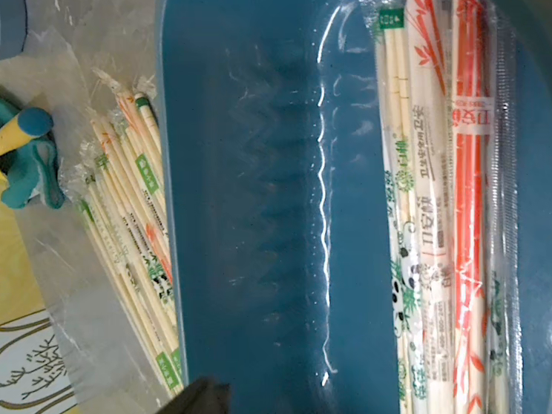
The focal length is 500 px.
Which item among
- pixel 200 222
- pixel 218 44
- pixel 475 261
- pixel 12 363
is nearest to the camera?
pixel 475 261

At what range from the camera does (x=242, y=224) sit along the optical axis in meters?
0.235

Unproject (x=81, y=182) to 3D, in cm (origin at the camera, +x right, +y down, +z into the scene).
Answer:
(-15.6, -2.5, 51.6)

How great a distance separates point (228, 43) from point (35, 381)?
2.188 ft

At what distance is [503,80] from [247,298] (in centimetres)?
15.1

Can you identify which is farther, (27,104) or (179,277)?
(27,104)

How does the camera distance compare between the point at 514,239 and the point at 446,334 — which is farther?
the point at 446,334

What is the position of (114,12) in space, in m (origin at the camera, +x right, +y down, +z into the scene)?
(-0.105, -0.127, 0.385)

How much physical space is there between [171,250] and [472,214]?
12.4 centimetres

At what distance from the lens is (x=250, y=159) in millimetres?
225

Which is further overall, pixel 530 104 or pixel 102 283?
pixel 102 283

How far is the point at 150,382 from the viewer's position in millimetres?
524

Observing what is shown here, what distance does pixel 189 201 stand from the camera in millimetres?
221

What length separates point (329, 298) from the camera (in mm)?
259

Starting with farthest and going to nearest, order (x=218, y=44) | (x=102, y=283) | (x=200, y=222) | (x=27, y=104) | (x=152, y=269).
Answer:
(x=27, y=104), (x=102, y=283), (x=152, y=269), (x=200, y=222), (x=218, y=44)

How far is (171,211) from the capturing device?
221 mm

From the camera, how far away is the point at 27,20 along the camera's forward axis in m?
0.531

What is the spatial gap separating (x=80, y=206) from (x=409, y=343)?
15.94 inches

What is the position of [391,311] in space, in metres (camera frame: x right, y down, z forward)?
(0.052, 0.044, 0.227)

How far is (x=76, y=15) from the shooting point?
440 mm

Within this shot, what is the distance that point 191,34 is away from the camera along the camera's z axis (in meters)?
0.193

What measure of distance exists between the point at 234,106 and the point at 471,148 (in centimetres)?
10.0

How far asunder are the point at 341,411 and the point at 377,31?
0.183 m
